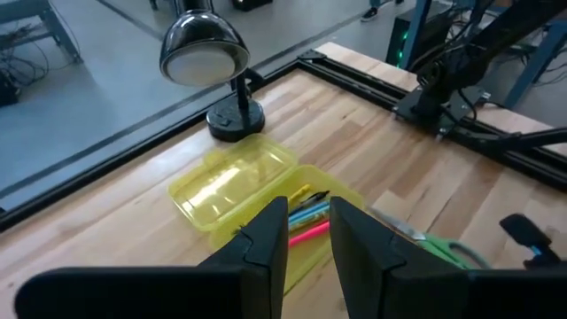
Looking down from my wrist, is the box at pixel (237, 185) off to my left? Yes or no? Yes.
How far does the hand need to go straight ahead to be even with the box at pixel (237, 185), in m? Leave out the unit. 0.385
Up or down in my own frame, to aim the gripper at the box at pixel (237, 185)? down
